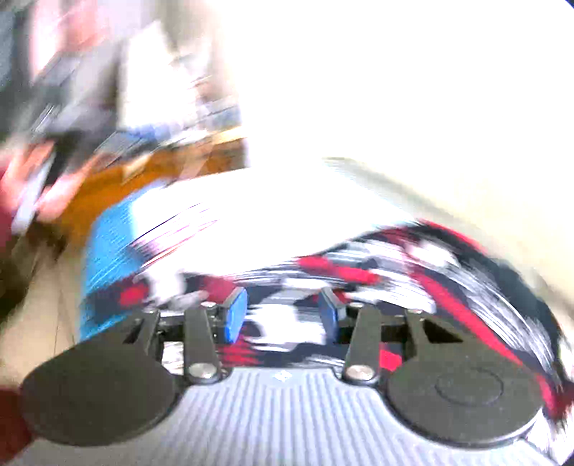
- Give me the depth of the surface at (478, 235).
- Roughly 46.1 cm
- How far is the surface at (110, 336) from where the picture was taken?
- Roughly 6.5 cm
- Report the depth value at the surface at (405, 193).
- Roughly 57.9 cm
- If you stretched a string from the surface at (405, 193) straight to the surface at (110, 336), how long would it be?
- Roughly 62.3 cm
